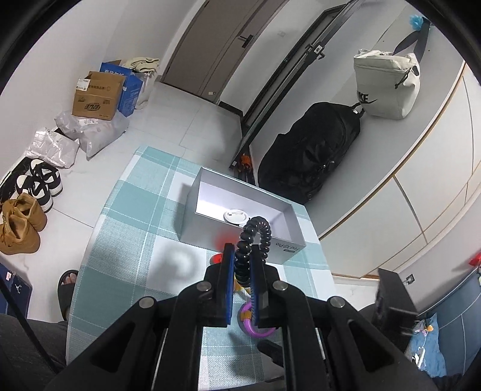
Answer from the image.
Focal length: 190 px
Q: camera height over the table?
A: 21.0 cm.
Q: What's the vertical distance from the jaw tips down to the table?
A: 11.1 cm.
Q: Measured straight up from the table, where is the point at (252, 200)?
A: 3.7 cm.
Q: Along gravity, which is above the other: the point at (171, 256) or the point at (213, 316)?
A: The point at (213, 316).
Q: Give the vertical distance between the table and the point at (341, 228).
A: 0.0 cm.
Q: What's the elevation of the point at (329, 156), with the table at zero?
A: 14.4 cm.
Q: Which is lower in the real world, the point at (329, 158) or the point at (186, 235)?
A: The point at (186, 235).
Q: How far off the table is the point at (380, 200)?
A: 17.0 cm.
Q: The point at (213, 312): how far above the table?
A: 13.6 cm.
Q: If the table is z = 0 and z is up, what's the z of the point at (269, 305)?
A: 14.8 cm.
